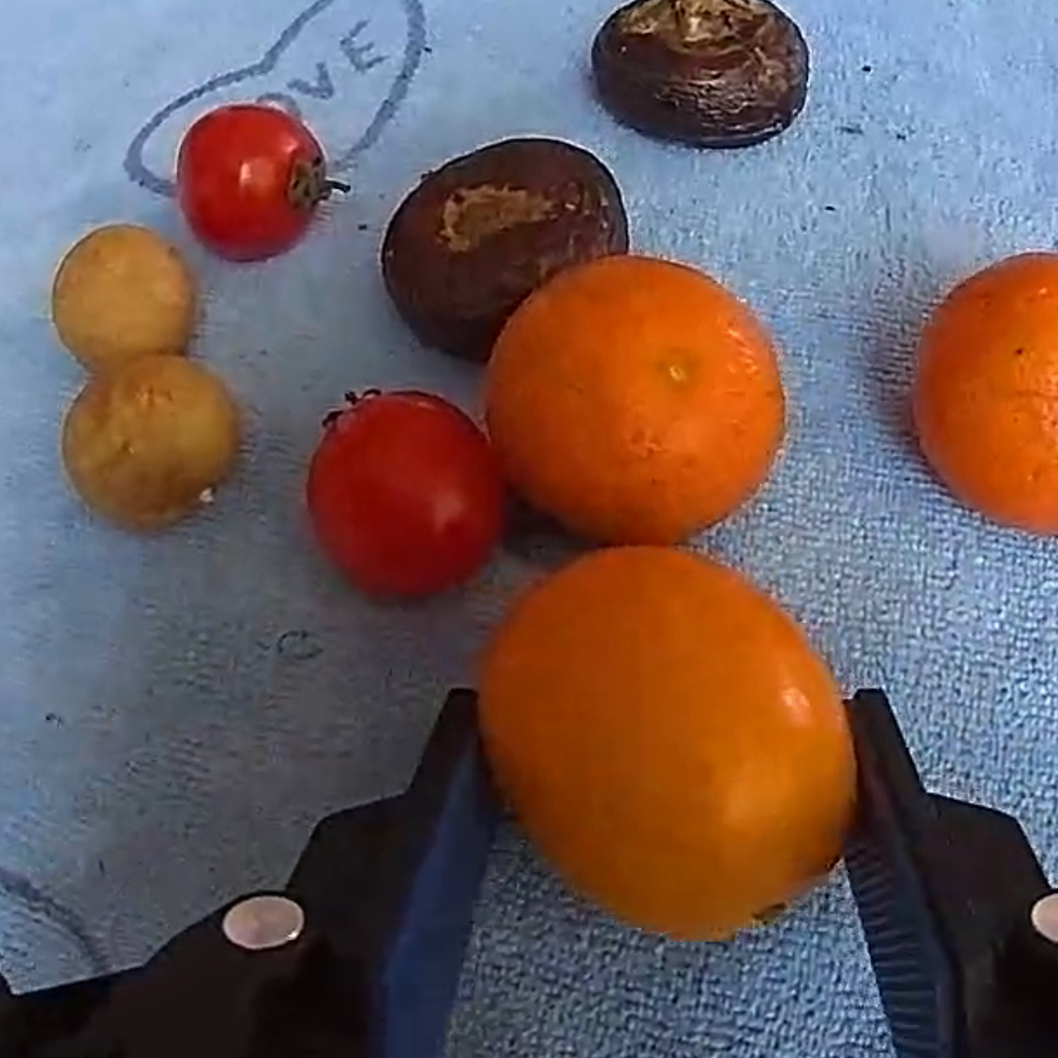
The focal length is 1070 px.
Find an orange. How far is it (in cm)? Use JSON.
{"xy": [665, 731], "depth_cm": 10.0}
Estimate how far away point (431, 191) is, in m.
0.168
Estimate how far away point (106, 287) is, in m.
0.157
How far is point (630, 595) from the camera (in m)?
0.108
